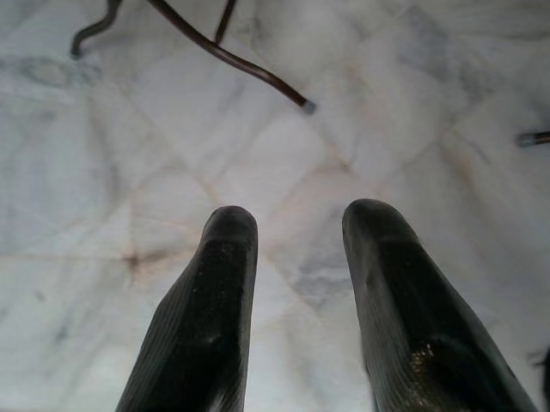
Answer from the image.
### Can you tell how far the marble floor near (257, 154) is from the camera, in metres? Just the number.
0.772

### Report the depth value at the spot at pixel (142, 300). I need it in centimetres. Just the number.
72.8

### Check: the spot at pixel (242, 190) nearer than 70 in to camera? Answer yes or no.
yes

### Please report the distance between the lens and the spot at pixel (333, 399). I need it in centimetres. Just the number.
63.2

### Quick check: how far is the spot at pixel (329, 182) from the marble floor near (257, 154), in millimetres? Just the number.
172

